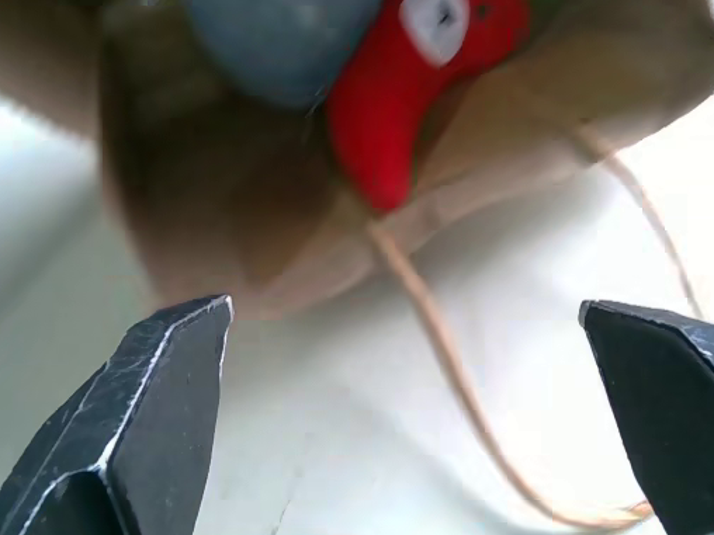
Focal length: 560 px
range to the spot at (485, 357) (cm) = 17
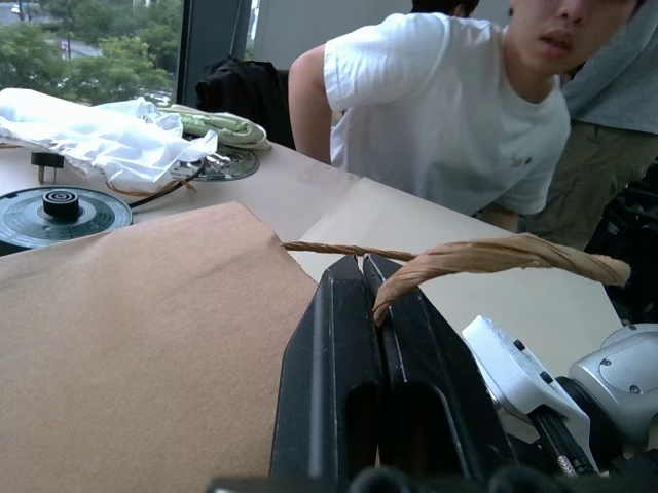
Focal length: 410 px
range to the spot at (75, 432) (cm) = 10
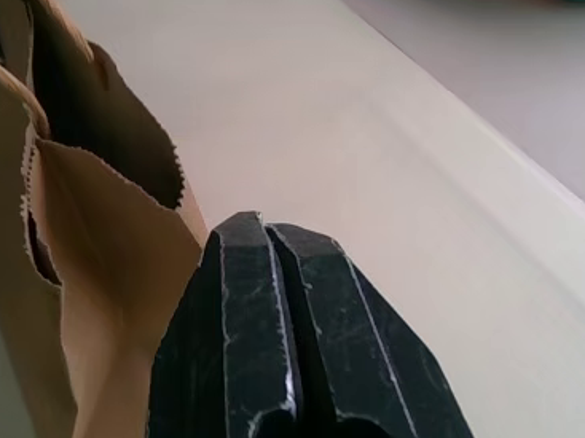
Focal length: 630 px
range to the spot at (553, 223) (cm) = 35
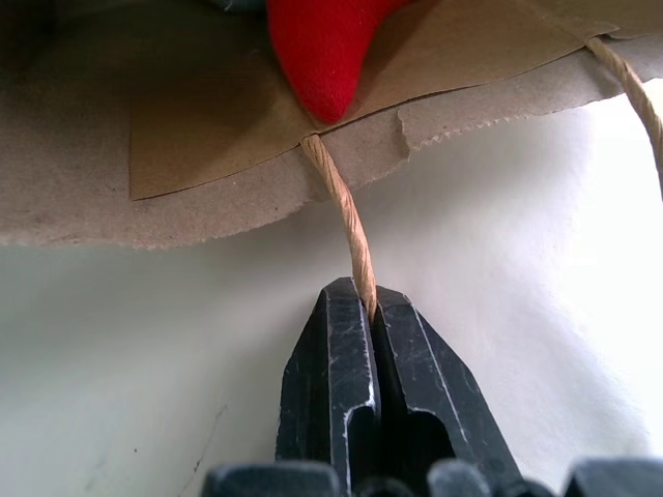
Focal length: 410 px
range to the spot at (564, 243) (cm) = 12
